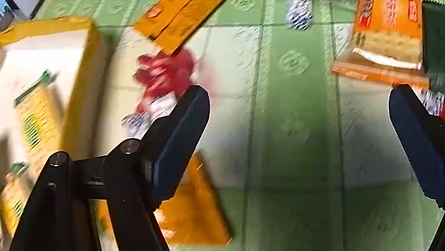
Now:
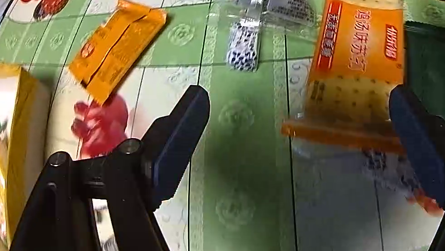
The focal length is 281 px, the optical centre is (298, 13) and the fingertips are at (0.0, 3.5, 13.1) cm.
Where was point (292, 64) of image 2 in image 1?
[337, 26]
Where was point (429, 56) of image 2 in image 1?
[441, 25]
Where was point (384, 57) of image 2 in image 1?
[408, 20]
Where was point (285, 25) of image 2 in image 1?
out of view
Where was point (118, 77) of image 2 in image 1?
[187, 33]
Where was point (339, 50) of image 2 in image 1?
[375, 13]
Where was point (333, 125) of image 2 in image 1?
[372, 65]
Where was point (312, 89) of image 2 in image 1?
[356, 38]
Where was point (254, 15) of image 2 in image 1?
out of view
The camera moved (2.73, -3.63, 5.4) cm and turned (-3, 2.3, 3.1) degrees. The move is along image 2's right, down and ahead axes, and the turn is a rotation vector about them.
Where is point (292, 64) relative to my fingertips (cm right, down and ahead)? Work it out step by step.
Same point in image 1: (337, 26)
Lens distortion: small
Without the rotation = (337, 26) rotated by (3, -2.3, -3.1) degrees = (326, 9)
Parallax in y = 9 − 64 = -55 px
Pixels from centre = 9 − 13 = -4 px
Depth = (focal length × move down − pixels from centre × move ahead) ÷ parallax = (281 × (-3.63) − (-4) × 5.4) ÷ (-55) = (-1020.03 − (-21.6)) ÷ (-55) = -998.43 ÷ (-55) = 18.2 cm
Right of the camera = (x − centre x) × depth ÷ focal length = (292 − 298) × 18.2 ÷ 281 = -0.4 cm
Down from the camera = (y − centre y) × depth ÷ focal length = (64 − 13) × 18.2 ÷ 281 = 3.3 cm
From the fingertips = (right, down, depth) − fingertips = (-0.4, 3.3, 18.2) − (0.0, 3.5, 13.1) = (-0.4, -0.2, 5.1) cm
Between the fingers? no
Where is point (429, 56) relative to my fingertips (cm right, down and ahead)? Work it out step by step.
Same point in image 1: (441, 25)
Lens distortion: noticeable, but triangulation still works here
Without the rotation = (441, 25) rotated by (3, -2.3, -3.1) degrees = (427, 3)
Parallax in y = 3 − 56 = -53 px
Pixels from centre = 3 − 13 = -10 px
Depth = (focal length × move down − pixels from centre × move ahead) ÷ parallax = (281 × (-3.63) − (-10) × 5.4) ÷ (-53) = (-1020.03 − (-54)) ÷ (-53) = -966.03 ÷ (-53) = 18.2 cm
Right of the camera ≈ 9.3 cm
Down from the camera ≈ 3.0 cm
From the fingertips = (right, down, depth) − fingertips = (9.3, 3.0, 18.2) − (0.0, 3.5, 13.1) = (9.3, -0.5, 5.1) cm
Between the fingers? no
